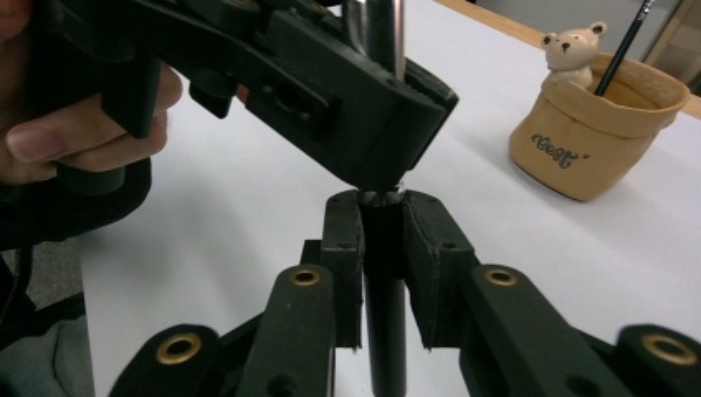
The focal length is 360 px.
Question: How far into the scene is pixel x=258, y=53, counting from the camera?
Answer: 7.8 cm or so.

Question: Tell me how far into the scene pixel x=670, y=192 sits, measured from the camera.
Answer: Depth: 26.7 cm.

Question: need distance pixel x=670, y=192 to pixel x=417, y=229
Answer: About 29.0 cm.

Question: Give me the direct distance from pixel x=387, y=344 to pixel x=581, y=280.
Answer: My estimate is 17.6 cm.

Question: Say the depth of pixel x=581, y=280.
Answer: About 21.4 cm.

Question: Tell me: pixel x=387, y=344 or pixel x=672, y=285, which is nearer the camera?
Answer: Closer: pixel x=387, y=344

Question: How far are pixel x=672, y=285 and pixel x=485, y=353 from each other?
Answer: Estimated: 22.6 cm.

